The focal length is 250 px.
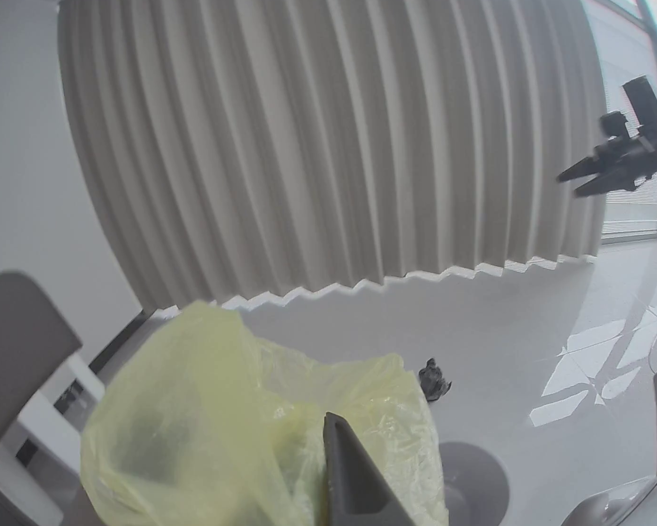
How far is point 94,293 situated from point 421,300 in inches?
77.66

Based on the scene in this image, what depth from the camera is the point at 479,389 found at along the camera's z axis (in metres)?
0.70

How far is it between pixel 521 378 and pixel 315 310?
985mm

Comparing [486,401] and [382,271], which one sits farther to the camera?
[382,271]

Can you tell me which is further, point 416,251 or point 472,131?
point 416,251

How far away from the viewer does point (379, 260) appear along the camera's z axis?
4.641 feet

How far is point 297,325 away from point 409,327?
1.778ft

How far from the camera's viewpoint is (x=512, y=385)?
67.6cm

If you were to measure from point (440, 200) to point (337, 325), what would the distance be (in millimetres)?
867

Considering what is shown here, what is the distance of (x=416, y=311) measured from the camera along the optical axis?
114.5cm

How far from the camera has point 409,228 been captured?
4.531 ft

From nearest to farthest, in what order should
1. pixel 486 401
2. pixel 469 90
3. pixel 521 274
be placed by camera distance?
pixel 486 401, pixel 469 90, pixel 521 274

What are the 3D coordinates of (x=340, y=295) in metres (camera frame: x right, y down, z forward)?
(0.070, 0.185, 1.379)

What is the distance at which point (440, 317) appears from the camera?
1071 mm

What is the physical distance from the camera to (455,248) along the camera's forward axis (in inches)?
54.16

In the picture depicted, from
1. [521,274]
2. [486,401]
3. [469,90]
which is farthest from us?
[521,274]

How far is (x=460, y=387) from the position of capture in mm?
725

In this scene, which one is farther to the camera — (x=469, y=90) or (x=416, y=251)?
(x=416, y=251)

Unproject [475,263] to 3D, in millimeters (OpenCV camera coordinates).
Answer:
(895, -12, 1384)

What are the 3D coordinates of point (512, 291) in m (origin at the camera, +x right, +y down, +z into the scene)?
(0.982, 0.127, 1.127)

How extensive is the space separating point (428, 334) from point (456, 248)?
25.06 inches

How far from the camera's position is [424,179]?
4.111ft

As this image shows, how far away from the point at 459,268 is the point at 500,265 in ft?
0.85
